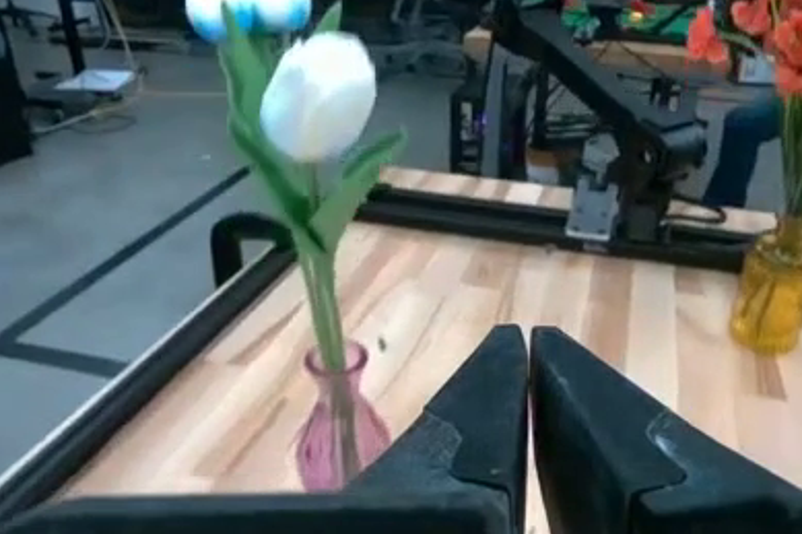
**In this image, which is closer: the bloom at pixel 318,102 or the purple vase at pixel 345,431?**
the bloom

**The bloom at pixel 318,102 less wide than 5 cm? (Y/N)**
Y

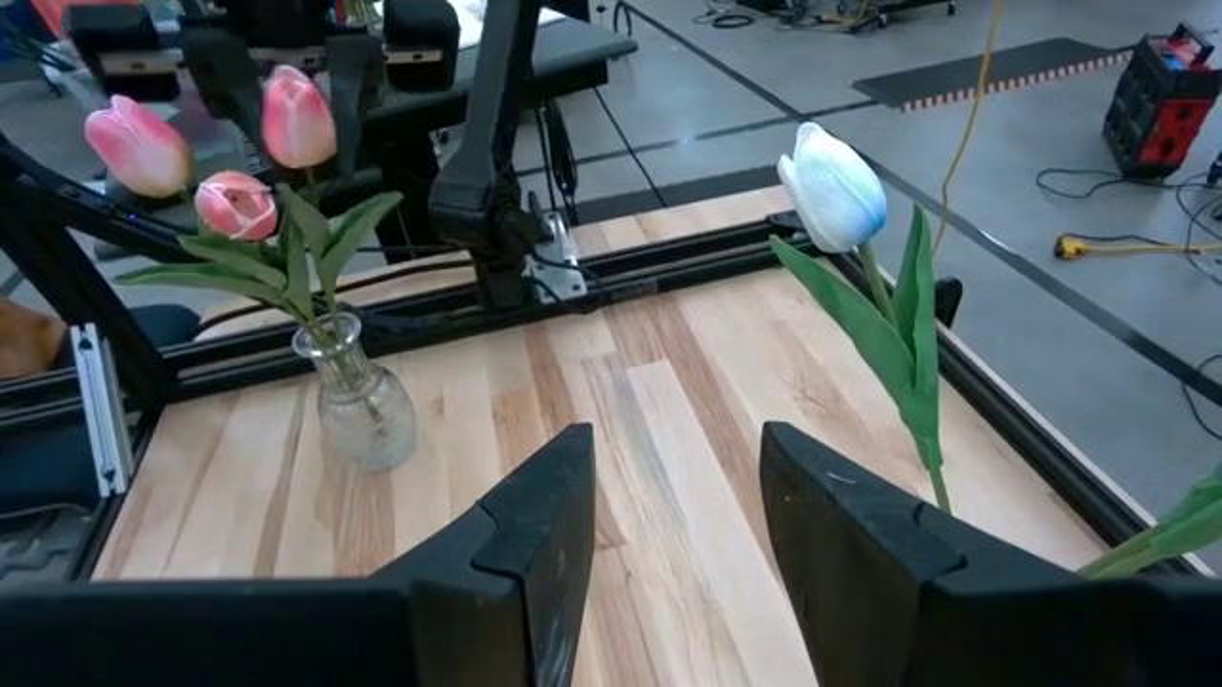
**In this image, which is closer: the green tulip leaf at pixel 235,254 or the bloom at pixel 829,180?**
the bloom

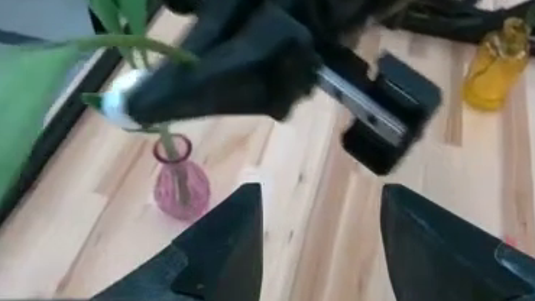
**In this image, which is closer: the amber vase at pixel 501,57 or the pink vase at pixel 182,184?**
the pink vase

